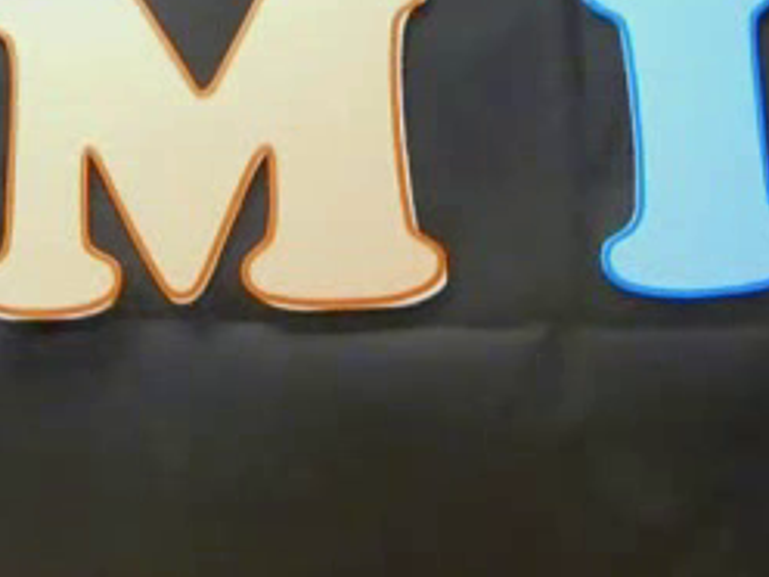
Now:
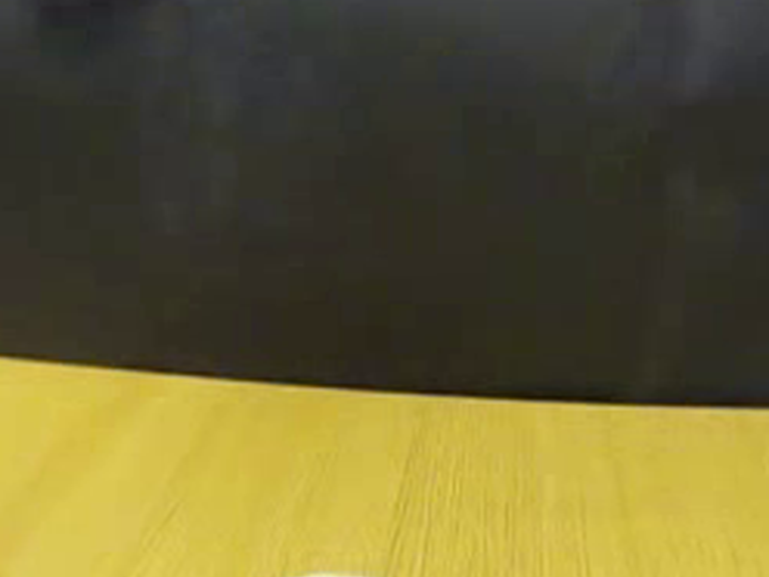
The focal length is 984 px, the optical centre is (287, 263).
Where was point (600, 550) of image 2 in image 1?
out of view
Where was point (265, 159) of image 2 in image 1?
[211, 490]
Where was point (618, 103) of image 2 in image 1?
[505, 437]
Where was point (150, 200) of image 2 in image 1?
[115, 521]
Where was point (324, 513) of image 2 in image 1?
out of view
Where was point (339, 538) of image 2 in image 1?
out of view
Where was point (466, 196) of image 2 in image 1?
[381, 518]
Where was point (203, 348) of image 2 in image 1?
out of view
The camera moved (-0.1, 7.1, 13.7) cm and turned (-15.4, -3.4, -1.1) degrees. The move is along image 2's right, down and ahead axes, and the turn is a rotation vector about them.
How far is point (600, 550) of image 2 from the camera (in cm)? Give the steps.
In image 1: out of view, so can't triangulate
Depth ≈ 48.7 cm
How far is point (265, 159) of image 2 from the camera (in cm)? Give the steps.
In image 1: (211, 490)
Lens distortion: too large to triangulate
Depth ≈ 64.3 cm
